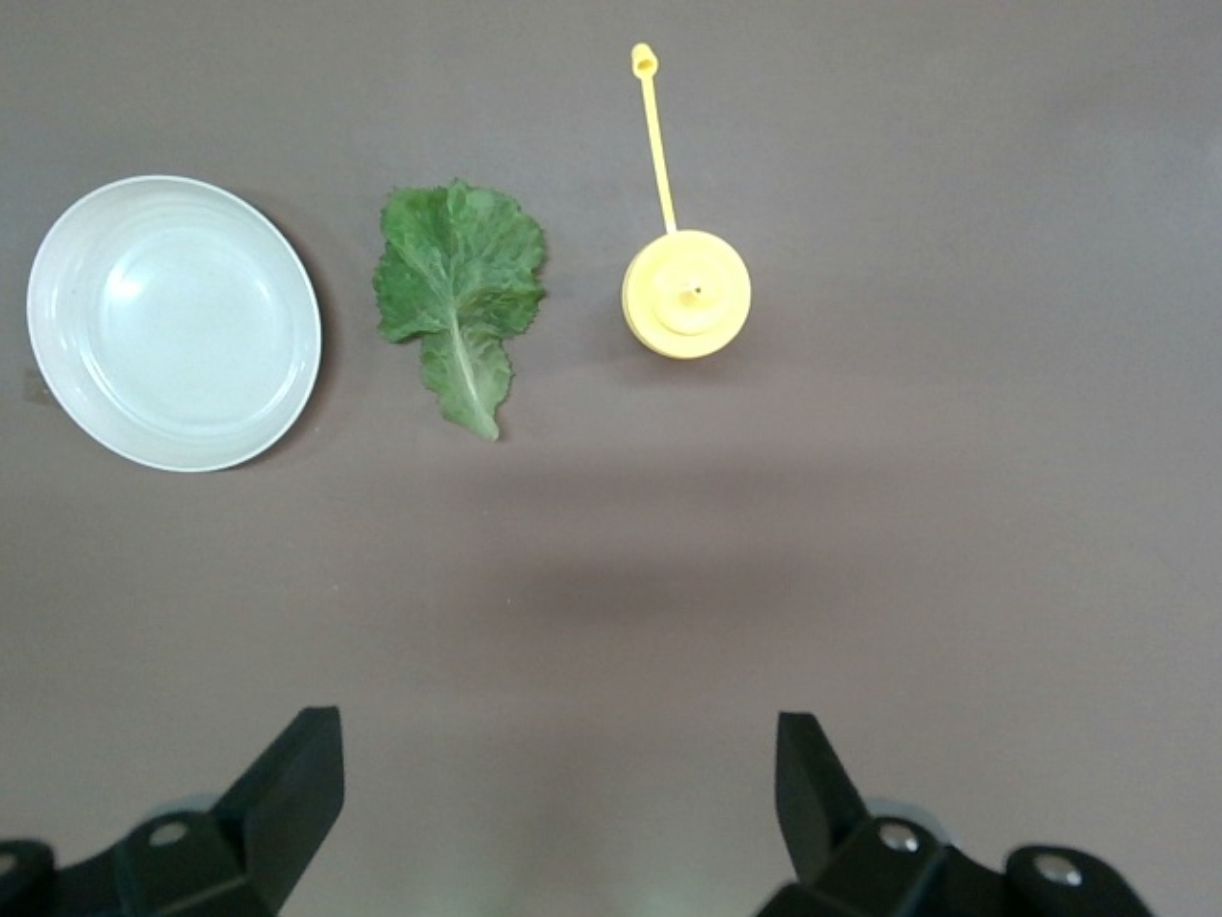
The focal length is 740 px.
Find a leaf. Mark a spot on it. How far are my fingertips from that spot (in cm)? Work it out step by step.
Where the fingertips would meet: at (567, 731), depth ≈ 16.4 cm
Leaf: at (455, 281), depth ≈ 50.1 cm
Forward = object depth − fingertip depth = 50.1 − 16.4 = 33.7 cm
Right of the fingertips ≈ -9.8 cm
Down from the fingertips ≈ -18.2 cm
Total distance = √(forward² + right² + down²) = √(33.7² + (-9.8)² + (-18.2)²) = 39.5 cm
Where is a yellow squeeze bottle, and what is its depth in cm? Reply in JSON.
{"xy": [684, 281], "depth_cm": 34.9}
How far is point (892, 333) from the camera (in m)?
0.53
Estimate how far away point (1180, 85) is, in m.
0.50
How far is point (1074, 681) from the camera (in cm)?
57.4
